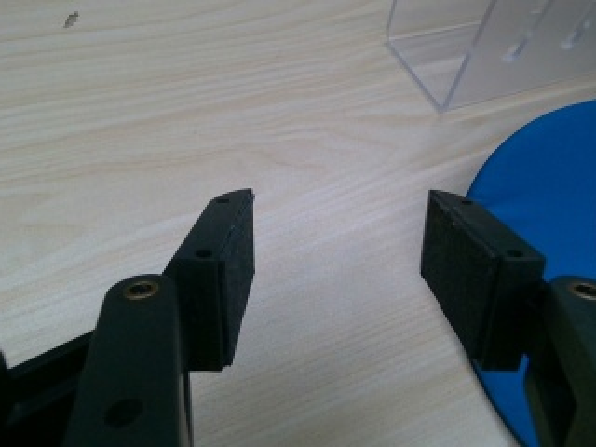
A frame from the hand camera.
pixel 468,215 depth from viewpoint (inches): 3.6
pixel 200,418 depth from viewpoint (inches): 5.2
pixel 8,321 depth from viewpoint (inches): 5.7
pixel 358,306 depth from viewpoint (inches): 6.1
